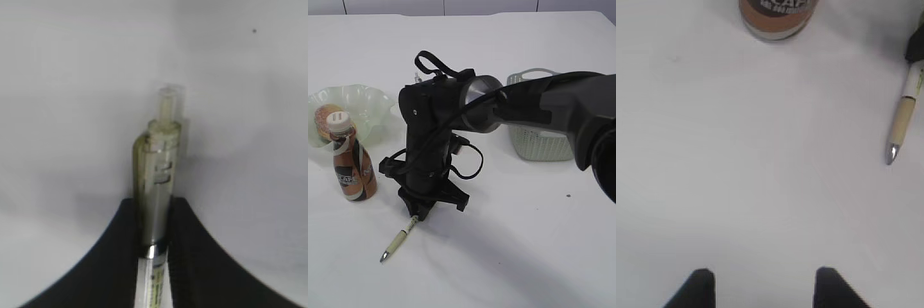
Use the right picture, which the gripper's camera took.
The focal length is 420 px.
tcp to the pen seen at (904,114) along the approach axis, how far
That'd be 8.8 in.
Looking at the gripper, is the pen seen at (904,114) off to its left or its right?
Easy: right.
